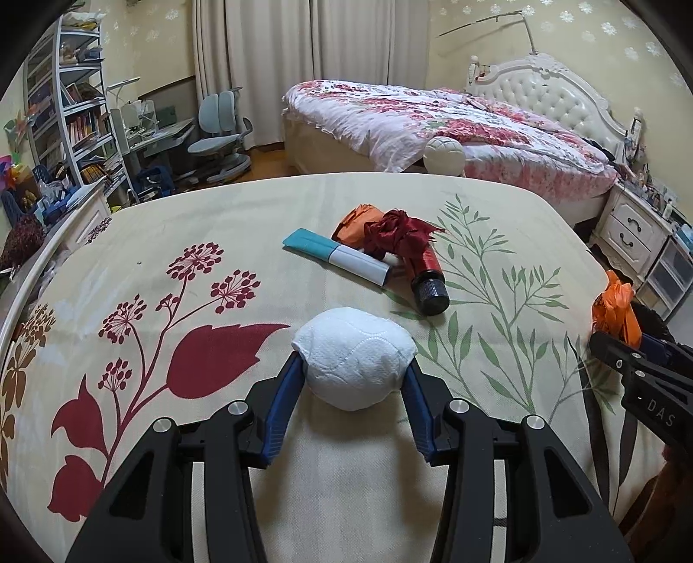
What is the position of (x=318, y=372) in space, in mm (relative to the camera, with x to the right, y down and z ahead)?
(-12, 33, 105)

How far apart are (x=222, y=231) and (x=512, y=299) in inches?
10.68

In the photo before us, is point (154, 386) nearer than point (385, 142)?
Yes

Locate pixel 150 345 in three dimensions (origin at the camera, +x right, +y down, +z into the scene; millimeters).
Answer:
(-142, 39, 150)

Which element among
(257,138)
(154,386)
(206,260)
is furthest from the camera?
(257,138)

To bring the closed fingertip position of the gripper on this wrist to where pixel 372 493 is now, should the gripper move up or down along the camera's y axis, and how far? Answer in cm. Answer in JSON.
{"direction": "down", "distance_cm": 5.8}

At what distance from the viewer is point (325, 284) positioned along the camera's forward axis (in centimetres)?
18.9

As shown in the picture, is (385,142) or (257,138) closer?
(385,142)

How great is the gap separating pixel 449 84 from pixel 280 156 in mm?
2227

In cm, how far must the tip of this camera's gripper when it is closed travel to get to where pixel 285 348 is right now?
4.3

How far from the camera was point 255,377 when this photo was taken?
5.48 inches

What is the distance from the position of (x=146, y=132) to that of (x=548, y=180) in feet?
8.867

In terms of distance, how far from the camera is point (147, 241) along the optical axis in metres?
0.246

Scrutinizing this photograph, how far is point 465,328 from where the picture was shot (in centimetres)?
15.9

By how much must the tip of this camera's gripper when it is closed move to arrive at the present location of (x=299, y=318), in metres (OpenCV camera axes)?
(-0.031, -0.017, 0.037)

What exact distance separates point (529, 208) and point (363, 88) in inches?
75.98

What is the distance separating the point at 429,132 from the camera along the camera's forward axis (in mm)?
535

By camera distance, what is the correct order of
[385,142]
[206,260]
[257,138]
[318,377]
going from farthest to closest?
[257,138], [385,142], [206,260], [318,377]

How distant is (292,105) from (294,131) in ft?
0.894

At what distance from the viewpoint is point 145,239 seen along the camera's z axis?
0.250 metres

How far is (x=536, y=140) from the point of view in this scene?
713mm

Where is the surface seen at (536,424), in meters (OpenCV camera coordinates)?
(0.057, 0.040, 0.058)

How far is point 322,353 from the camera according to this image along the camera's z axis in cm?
10.7

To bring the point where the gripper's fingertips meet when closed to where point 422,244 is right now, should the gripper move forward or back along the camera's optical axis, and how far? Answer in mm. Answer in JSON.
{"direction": "forward", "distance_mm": 26}

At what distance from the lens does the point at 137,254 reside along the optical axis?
22.9 cm

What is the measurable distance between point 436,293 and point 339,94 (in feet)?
5.182

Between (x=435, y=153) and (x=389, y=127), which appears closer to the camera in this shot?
(x=435, y=153)
